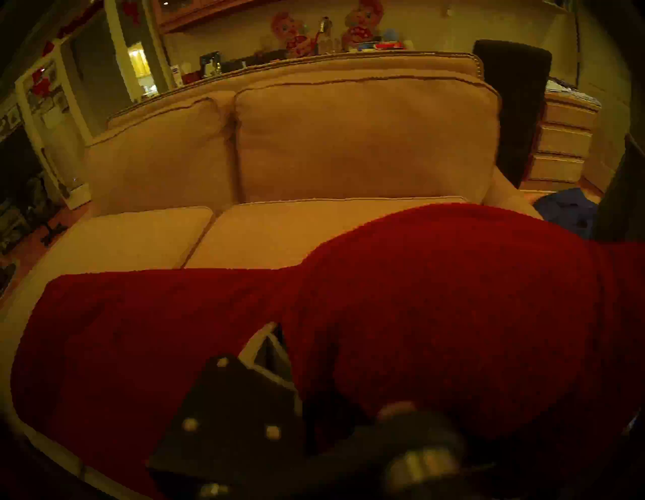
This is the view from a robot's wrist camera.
Prompt: Say the depth of the surface at (133, 139). [centimeters] Digits only.
Response: 63.4

Prompt: How far away from the viewer does the surface at (253, 72) sit? [centimeters] Digits only.
Response: 70.1

Prompt: How far from the camera would you say the surface at (219, 155) is? [centimeters] Digits only.
Response: 63.1

